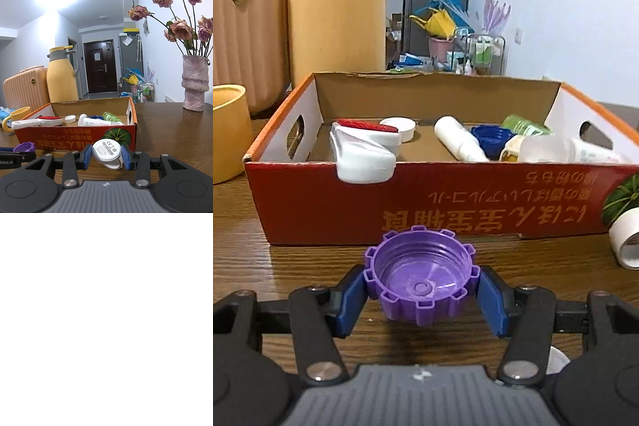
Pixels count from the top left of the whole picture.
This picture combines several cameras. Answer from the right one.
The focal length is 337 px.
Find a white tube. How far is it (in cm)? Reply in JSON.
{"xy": [461, 141], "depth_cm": 33.5}
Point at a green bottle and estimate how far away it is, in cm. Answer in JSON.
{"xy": [522, 124], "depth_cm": 37.1}
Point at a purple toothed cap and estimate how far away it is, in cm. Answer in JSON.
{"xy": [422, 283], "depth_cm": 15.5}
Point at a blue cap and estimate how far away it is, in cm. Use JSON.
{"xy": [490, 138], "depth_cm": 37.2}
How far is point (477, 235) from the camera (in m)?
0.242
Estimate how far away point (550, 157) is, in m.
0.239
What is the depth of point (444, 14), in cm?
236.4
